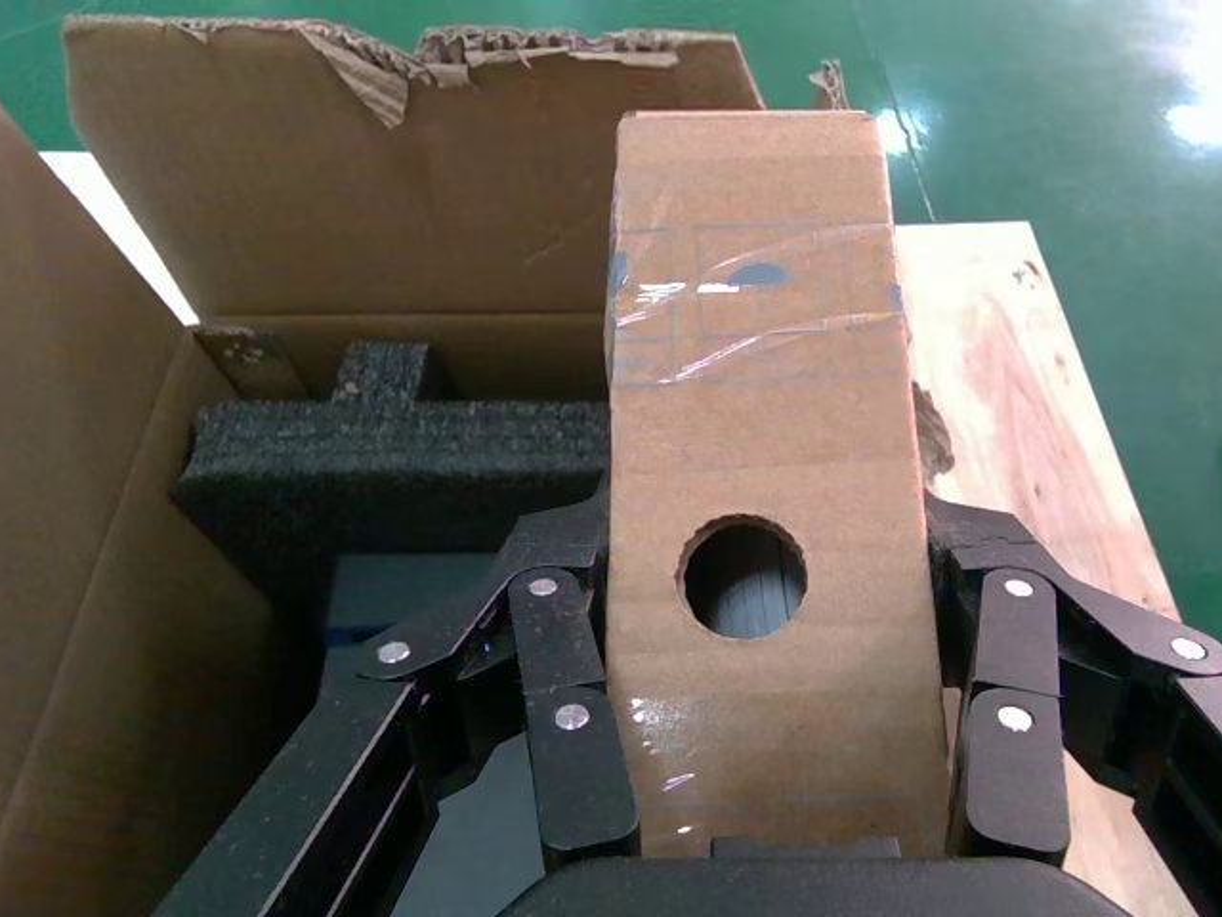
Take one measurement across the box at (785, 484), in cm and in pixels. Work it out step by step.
True size ≈ 4.8 cm
Edge pixels: (611, 484), (923, 484)
Apparent size = 923 − 611 = 312 px
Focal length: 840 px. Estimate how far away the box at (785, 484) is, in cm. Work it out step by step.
Depth = focal length × true size / apparent size = 840 × 4.8 / 312 = 12.9 cm
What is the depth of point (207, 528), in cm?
39.6
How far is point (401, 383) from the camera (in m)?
0.401
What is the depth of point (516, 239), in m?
0.385
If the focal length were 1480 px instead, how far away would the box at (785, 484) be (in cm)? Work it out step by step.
Depth = focal length × true size / apparent size = 1480 × 4.8 / 312 = 22.8 cm
